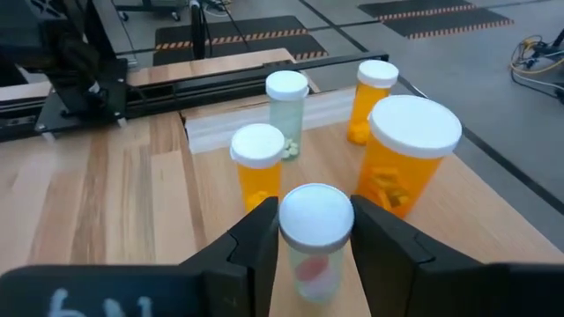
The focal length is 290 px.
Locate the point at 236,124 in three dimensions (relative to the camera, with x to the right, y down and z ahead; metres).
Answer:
(-0.042, -0.030, 0.245)

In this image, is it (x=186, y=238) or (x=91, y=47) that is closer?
(x=186, y=238)

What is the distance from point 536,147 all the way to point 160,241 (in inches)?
83.28

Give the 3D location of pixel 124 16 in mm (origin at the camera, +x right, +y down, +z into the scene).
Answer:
(-1639, -1458, 2872)

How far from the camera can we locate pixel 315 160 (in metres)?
0.218

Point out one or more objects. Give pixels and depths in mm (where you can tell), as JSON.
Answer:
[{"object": "big orange bottle", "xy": [404, 151], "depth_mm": 140}, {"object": "pale bottle", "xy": [286, 111], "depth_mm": 187}, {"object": "clear bottle", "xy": [315, 237]}]

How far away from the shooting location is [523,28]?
9.723 feet

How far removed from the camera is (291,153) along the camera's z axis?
0.703ft

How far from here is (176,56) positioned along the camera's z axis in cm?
228.0

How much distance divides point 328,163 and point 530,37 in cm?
336.1

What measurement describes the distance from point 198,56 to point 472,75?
215.0 cm

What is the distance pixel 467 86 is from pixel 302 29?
156.7cm

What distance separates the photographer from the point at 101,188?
38.0 cm

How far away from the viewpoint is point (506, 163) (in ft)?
5.172

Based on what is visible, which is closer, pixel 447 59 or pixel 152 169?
pixel 152 169

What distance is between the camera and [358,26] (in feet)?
9.550

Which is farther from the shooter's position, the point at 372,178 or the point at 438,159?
the point at 372,178

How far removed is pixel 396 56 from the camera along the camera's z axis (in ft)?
8.058
